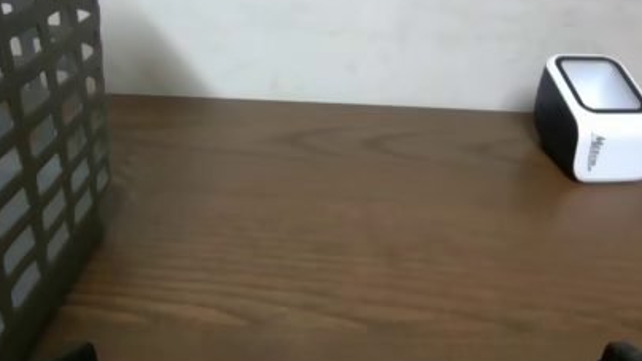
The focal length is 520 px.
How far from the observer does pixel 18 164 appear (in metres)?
0.26

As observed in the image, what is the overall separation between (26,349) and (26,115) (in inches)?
5.30

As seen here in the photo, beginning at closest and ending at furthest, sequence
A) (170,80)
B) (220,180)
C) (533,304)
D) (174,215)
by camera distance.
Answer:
(533,304) < (174,215) < (220,180) < (170,80)

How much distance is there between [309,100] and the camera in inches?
24.59

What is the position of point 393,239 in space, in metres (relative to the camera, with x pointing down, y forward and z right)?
(0.046, 0.403, 0.057)

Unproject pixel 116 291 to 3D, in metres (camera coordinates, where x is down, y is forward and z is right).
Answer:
(0.074, 0.348, -0.135)

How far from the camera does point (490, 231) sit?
414mm

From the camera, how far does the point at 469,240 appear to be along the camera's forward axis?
0.40 meters

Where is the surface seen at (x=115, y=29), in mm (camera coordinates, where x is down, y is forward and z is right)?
(-168, 586, -228)

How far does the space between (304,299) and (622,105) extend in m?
0.36

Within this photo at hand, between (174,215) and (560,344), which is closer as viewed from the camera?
(560,344)

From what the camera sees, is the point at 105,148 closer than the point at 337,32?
Yes

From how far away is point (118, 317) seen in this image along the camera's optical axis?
32.9 cm

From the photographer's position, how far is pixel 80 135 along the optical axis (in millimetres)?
320

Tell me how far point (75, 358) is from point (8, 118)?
7.51 inches

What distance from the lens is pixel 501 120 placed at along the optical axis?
0.60m

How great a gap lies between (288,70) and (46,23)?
0.35 metres

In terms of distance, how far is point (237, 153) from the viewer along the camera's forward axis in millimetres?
514

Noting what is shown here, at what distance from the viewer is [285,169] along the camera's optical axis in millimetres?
492

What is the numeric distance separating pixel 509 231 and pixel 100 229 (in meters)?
0.32

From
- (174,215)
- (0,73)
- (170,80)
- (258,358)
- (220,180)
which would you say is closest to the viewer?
(0,73)

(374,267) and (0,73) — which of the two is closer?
(0,73)

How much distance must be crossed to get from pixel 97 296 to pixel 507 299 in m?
0.28
